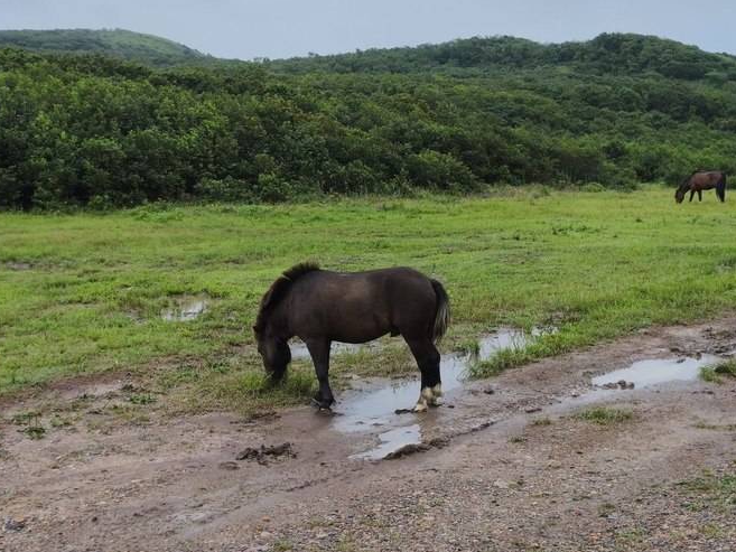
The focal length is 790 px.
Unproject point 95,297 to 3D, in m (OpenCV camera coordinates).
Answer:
(-4.47, 0.35, 12.97)

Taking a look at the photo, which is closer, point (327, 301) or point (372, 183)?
point (327, 301)

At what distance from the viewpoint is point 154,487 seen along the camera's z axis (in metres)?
5.88

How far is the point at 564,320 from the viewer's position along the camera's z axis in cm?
1113

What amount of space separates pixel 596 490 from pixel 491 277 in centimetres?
881

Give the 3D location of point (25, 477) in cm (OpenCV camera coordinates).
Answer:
(-264, 155, 609)

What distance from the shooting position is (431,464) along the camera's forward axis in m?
6.26

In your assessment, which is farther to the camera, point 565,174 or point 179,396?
point 565,174

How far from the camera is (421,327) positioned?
7720 millimetres

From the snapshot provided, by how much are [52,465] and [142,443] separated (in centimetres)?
77

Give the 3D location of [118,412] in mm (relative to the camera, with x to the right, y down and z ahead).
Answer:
(-2420, 1324, 7655)

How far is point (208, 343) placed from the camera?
10.1 meters

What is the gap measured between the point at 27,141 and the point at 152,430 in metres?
24.5

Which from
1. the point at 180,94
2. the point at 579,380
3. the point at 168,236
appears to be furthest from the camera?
the point at 180,94

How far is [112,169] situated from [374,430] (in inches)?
932

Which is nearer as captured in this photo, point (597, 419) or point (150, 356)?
point (597, 419)

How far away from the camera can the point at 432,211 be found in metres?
26.9

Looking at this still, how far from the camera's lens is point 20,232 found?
21297 mm

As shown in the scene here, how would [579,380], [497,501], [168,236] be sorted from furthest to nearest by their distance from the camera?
[168,236] → [579,380] → [497,501]

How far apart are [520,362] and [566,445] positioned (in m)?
2.68

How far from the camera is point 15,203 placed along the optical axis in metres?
27.6

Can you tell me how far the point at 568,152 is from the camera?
42.9 m

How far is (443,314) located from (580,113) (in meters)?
59.0
